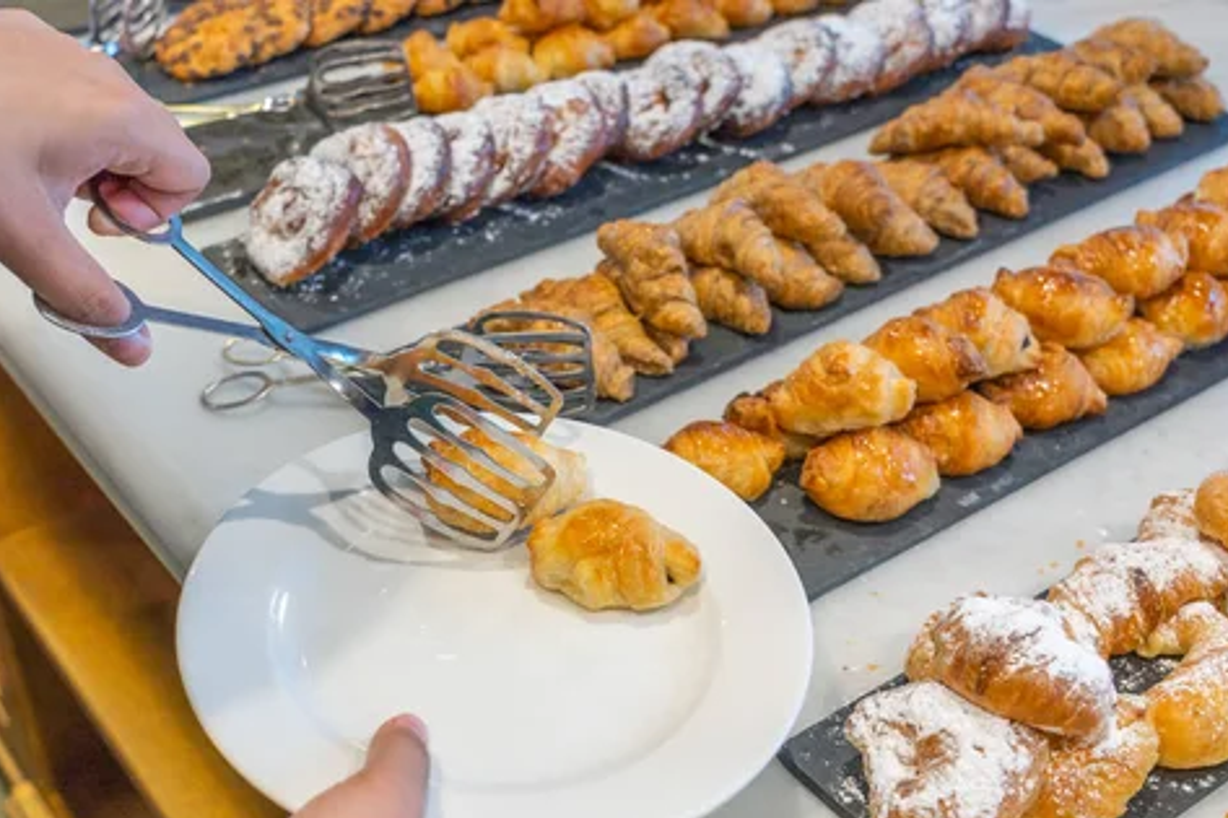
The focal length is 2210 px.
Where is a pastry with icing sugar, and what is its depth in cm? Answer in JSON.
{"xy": [943, 772], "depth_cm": 85.5}
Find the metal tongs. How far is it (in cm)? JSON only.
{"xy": [419, 398], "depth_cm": 95.5}
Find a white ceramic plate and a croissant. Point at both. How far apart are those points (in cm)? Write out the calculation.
White ceramic plate: at (494, 660), depth ≈ 90.9 cm
Croissant: at (1016, 666), depth ≈ 85.8 cm
Offset in the image plane ≈ 20.2 cm
Depth offset = 90.9 - 85.8 = 5.1 cm
Total distance = √(offset in the image plane² + depth offset²) = √(20.2² + 5.1²) = 20.8 cm
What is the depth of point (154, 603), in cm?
128.2
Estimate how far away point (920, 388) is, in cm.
105.1
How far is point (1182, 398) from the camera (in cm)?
112.4
